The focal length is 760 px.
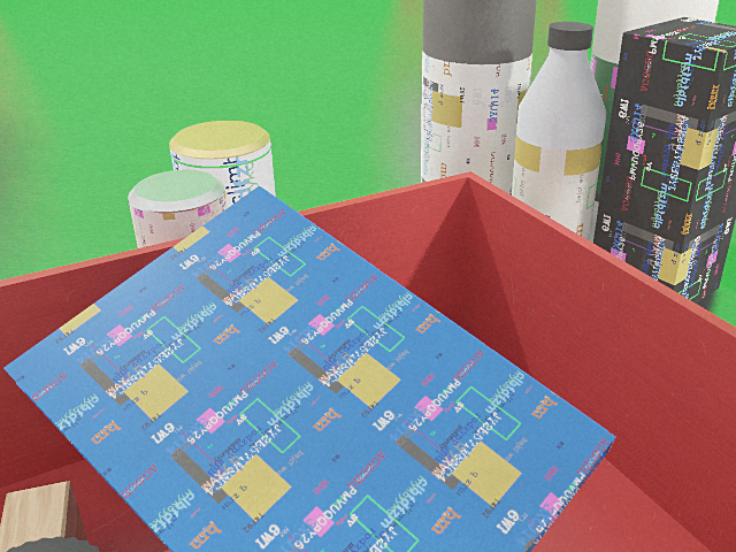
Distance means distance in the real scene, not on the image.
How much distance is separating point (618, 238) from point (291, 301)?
312 mm

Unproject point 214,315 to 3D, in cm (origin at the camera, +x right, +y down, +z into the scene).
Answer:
(-6.5, 1.7, 32.4)

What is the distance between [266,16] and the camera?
4.847 feet

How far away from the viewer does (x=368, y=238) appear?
0.459m

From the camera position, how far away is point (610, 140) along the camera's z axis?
52.6 cm

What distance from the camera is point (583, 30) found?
0.502 metres

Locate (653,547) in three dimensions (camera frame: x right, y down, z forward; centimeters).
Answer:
(14.0, 13.4, 36.7)

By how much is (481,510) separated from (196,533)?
10.0 cm

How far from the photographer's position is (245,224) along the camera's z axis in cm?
35.5

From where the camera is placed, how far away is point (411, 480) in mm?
274

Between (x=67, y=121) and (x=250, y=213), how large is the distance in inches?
27.11

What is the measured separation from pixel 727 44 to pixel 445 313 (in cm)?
24.6

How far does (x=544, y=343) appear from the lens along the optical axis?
44.5 centimetres

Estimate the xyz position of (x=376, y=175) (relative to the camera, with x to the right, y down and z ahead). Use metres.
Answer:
(0.009, -0.104, 0.788)

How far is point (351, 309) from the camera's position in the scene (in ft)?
1.057

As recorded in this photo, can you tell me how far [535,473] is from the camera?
273mm

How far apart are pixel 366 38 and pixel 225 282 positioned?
41.89 inches
